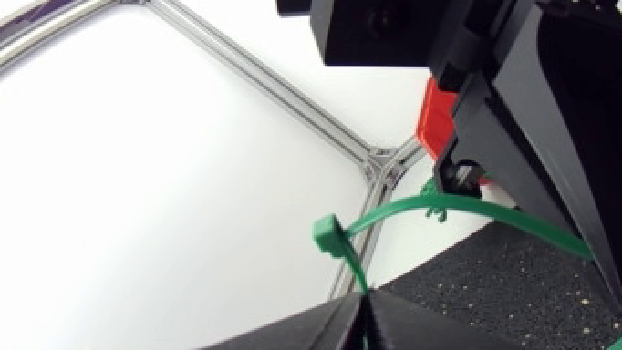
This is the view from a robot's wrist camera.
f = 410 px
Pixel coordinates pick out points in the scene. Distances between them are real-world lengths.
- Euclidean distance the spot at pixel x=88, y=130 to the spot at pixel x=238, y=232: 31.8 cm
- est. distance the spot at pixel x=336, y=148 to the spot at pixel x=580, y=148: 84.1 cm
- distance between the spot at pixel x=398, y=22 and the spot at pixel x=150, y=318: 54.0 cm
